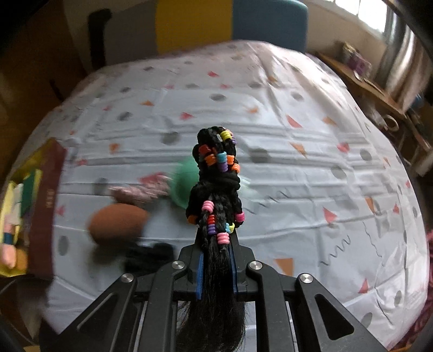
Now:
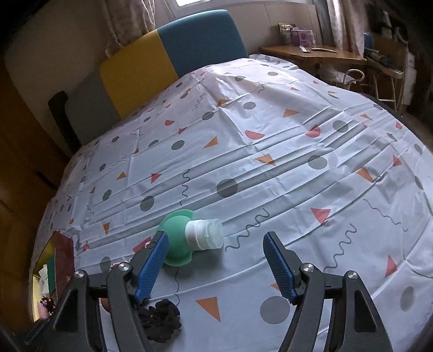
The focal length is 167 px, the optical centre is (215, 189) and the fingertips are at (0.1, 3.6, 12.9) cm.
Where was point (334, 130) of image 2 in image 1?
[360, 156]
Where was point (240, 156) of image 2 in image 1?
[277, 134]
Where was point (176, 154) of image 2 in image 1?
[214, 105]
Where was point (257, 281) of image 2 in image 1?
[263, 250]
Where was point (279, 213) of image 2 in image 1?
[298, 198]
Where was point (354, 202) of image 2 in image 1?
[355, 220]
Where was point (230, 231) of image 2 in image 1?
[251, 195]
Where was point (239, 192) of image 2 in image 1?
[268, 165]
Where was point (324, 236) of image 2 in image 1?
[326, 234]
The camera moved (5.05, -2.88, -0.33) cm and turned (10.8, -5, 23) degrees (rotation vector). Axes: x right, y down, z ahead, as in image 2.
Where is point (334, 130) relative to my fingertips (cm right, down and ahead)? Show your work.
In image 1: (360, 156)
Lens distortion: too large to triangulate
Depth by eye ~ 22.4 cm
Right of the camera ~ 21.0 cm
Down from the camera ~ -10.3 cm
Offset = (right, down, depth) - fingertips = (21.0, -10.3, 22.4) - (0.1, 3.6, 12.9) = (20.9, -13.9, 9.5) cm
Between the fingers? no
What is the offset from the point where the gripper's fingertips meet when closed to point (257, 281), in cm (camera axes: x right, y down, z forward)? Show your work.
In image 1: (263, 250)
Lens distortion: large, but it has little effect on this depth
Corrected for the turn = (263, 250) rotated by (-10.8, 5, -23) degrees = (313, 260)
Disparity in x = 313 - 257 = 56 px
Pixels from centre = 313 - 215 = 98 px
Depth = (focal length * move right - pixels from centre * move ahead) / disparity = (167 * 5.05 - 98 * (-0.33)) / 56 = (843.35 - (-32.34)) / 56 = 875.69 / 56 = 15.6 cm
Right of the camera ~ 4.5 cm
Down from the camera ~ 10.0 cm
Offset = (right, down, depth) - fingertips = (4.5, 10.0, 15.6) - (0.1, 3.6, 12.9) = (4.4, 6.4, 2.7) cm
Between the fingers? no
